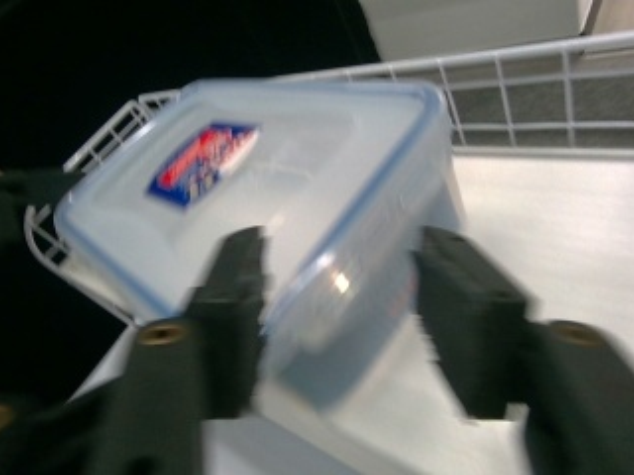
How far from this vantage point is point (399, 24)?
1745 millimetres

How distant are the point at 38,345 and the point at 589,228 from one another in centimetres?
122.8

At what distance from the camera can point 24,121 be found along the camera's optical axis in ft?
3.336

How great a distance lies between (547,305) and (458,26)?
1.600 metres

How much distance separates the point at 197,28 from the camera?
1.284 metres

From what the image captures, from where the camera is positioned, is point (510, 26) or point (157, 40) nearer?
point (157, 40)

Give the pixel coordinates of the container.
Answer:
(282, 187)

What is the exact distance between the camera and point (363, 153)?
0.670 ft

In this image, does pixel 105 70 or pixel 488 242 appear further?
pixel 105 70

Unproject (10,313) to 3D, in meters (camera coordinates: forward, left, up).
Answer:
(1.023, 0.748, -0.187)

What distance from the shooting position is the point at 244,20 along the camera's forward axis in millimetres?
1386

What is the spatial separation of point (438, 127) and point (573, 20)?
1.665m

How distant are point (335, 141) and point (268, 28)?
1405 mm

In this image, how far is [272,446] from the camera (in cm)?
38.6

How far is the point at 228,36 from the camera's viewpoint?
4.481 ft

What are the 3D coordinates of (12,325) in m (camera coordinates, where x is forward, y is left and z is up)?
(1.034, 0.751, -0.218)

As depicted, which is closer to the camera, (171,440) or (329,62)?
(171,440)

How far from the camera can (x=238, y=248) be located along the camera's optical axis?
0.322 ft
